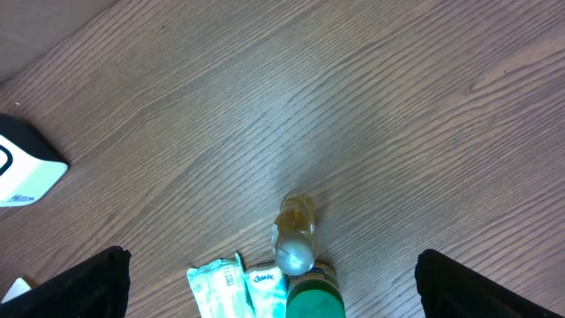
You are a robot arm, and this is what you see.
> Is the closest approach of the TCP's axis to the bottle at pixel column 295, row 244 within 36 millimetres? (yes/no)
No.
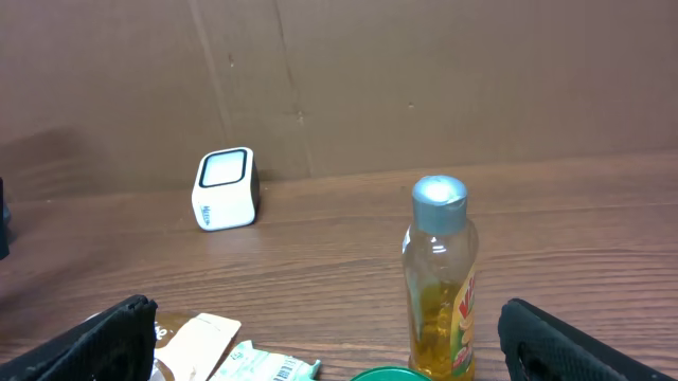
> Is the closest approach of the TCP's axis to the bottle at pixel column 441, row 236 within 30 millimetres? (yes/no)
No.
